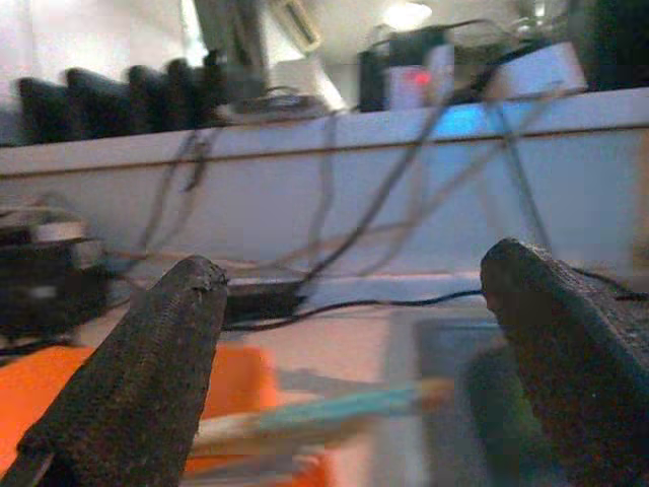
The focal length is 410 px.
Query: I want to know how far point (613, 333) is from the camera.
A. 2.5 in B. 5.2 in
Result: A
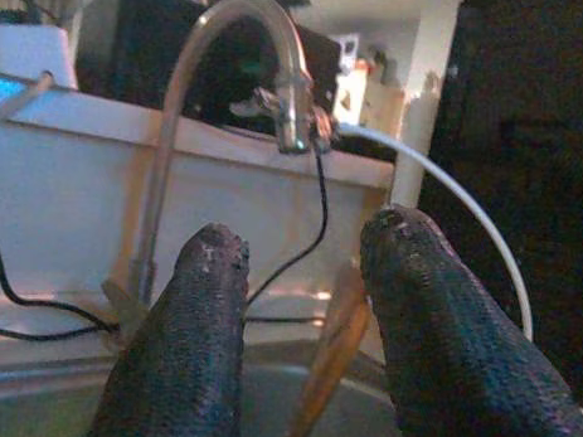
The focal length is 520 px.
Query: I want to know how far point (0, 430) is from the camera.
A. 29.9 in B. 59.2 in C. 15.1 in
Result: C
